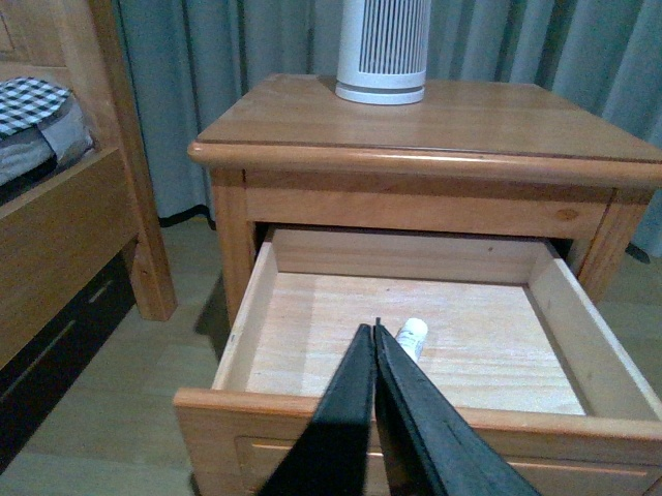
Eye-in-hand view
Not the pixel distance, the real one: how far is the spot at pixel (447, 365) from the spot at pixel (252, 331)?
19.2 cm
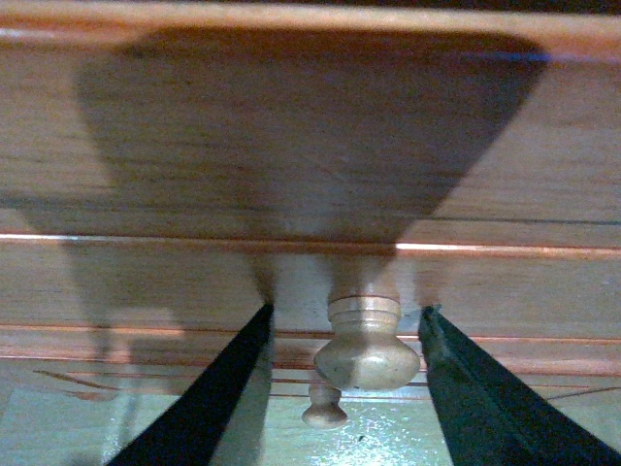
Not the pixel distance, the real one: how far is the spot at pixel (566, 254) from the spot at pixel (327, 322)?
6.0 cm
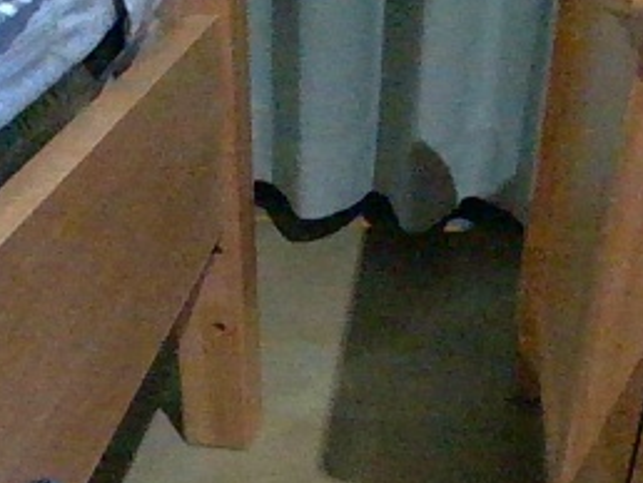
Not the pixel distance, the real one: how far is the spot at pixel (444, 220) from the spot at pixel (489, 110)?
18.2 cm
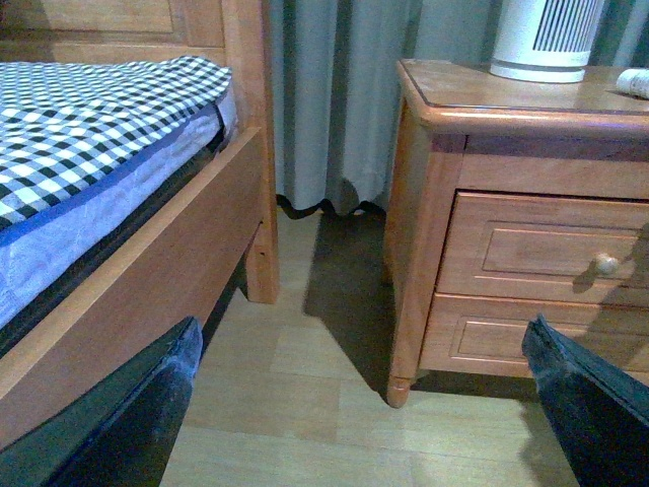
Not the pixel distance, the real one: how far is the spot at pixel (626, 63) from the spot at pixel (154, 275)?
95.4 cm
